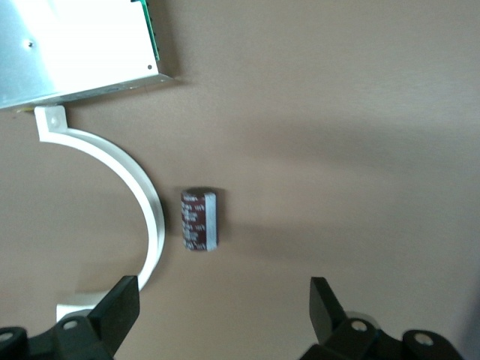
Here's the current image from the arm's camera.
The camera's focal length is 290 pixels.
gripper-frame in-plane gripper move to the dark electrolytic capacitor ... 2.3 cm left, 4.4 cm up
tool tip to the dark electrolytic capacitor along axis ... 6.2 cm
